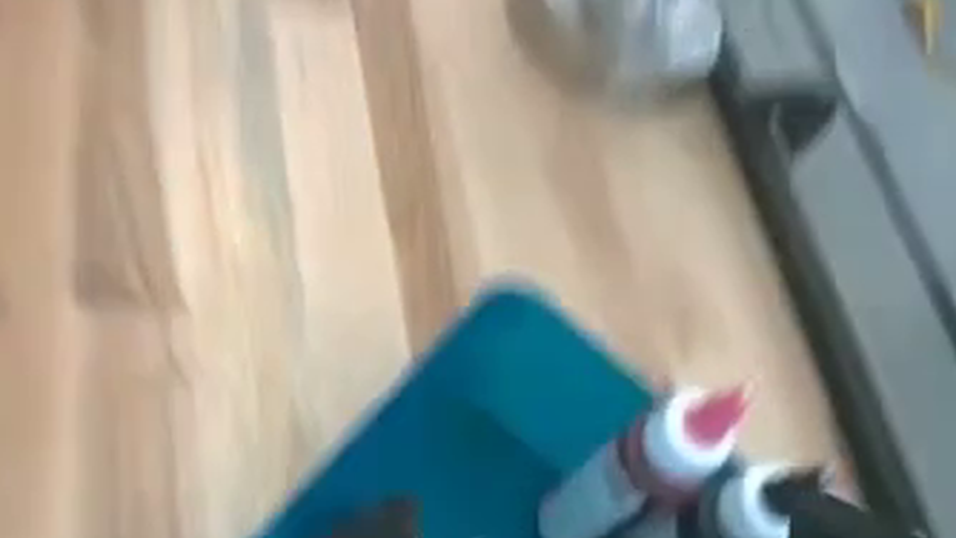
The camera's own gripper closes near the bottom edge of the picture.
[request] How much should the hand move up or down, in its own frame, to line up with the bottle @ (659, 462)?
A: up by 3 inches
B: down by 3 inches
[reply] B
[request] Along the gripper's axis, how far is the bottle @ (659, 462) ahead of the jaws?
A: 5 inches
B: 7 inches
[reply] B
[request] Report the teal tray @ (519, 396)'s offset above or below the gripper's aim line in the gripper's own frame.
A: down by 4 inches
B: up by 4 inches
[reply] A
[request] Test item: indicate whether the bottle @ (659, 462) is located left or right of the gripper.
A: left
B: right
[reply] B
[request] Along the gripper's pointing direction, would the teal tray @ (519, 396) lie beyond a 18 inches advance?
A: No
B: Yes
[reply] A
